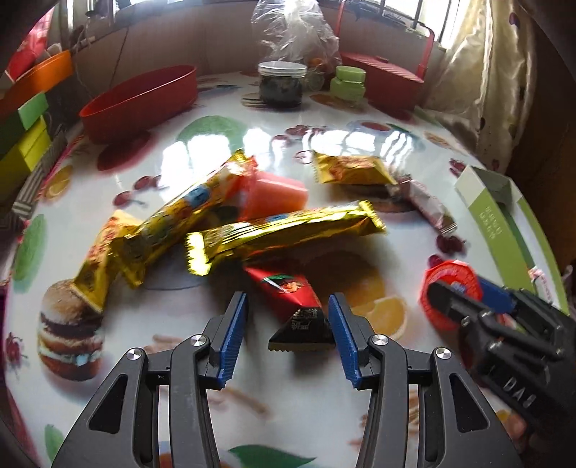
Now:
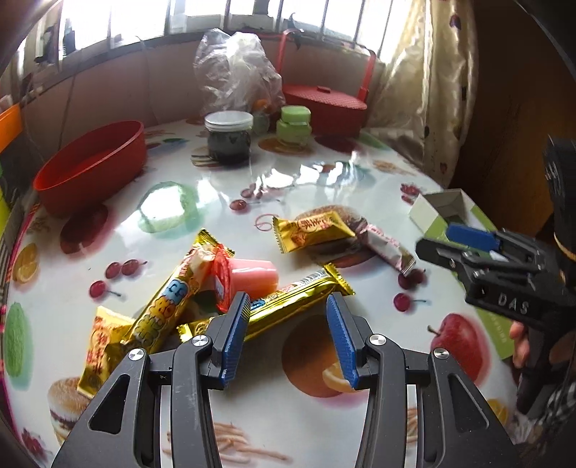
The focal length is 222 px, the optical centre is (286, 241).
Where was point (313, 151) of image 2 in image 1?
[365, 111]
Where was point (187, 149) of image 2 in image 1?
[238, 93]
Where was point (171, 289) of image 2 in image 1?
[193, 192]
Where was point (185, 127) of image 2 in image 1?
[239, 77]
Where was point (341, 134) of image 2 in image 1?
[396, 105]
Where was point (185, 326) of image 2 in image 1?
[198, 234]
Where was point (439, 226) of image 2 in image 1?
[485, 200]
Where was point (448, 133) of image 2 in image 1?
[504, 130]
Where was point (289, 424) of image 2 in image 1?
[281, 368]
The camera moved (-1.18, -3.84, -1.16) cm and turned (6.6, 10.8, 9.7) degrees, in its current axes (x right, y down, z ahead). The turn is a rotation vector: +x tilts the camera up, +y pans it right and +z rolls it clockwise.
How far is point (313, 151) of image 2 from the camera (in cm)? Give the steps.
Same point in image 1: (365, 111)
Lens distortion: too large to triangulate
Depth ≈ 35.3 cm
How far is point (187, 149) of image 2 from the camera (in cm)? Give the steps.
Same point in image 1: (238, 93)
Lens distortion: too large to triangulate
Depth ≈ 31.5 cm
